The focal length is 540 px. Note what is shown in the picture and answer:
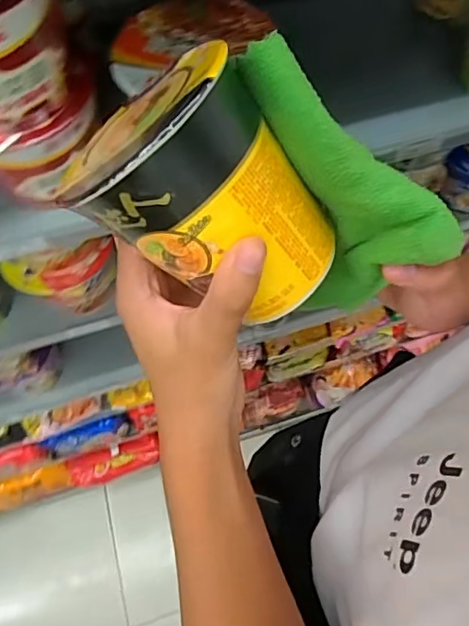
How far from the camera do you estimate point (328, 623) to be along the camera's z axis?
41.4 centimetres

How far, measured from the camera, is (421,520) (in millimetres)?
221

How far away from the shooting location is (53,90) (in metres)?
0.416

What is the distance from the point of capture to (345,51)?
634 millimetres

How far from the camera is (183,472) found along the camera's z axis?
0.304 m

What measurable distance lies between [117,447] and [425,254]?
3.791ft

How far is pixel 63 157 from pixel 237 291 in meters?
0.298

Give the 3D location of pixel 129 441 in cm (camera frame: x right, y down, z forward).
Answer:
(-23.7, 28.2, 131.3)

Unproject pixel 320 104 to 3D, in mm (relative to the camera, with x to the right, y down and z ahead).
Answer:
(41, -99, 237)

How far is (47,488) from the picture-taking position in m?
1.374

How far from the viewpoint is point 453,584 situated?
185 mm

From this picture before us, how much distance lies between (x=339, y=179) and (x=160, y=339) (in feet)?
0.404

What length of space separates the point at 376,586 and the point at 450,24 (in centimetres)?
60.9

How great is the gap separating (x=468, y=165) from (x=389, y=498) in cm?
57.2

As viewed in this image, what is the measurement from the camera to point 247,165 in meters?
0.235

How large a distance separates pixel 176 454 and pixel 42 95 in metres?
0.296

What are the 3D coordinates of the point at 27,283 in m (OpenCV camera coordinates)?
(-0.247, -0.044, 0.663)

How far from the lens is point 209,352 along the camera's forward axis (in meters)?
0.274
